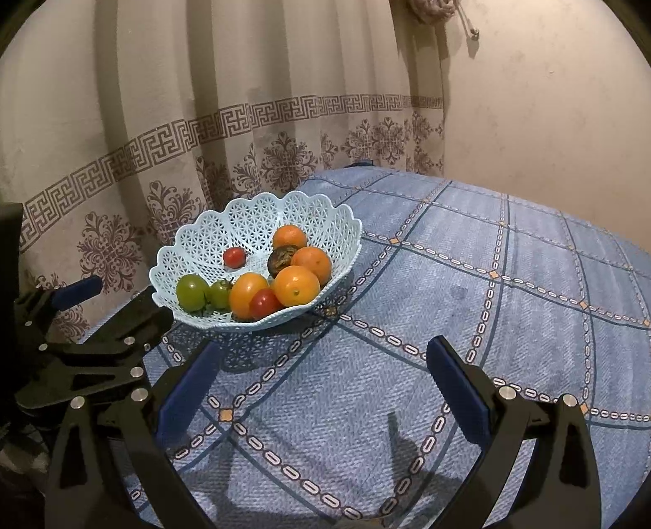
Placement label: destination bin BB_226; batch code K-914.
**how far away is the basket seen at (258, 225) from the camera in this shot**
Around 32.3 centimeters.

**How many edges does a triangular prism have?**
A triangular prism has nine edges.

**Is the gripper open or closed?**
Open

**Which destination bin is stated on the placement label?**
The stated destination bin is BB_226.

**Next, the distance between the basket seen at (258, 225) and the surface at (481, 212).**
Around 33.2 centimeters.

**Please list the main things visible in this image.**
Bowl, fruits or vegetables, patterned cloth, curtain, wall, gripper

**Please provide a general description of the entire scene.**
A pale, openwork bowl holding orange, red, green and dark round produce rests on a blue cloth with a denim-like, chain-patterned design. Behind it hang beige curtains with a geometric border and floral motifs, beside a plain light-coloured wall. Black gripper parts with blue pads are visible in the foreground.

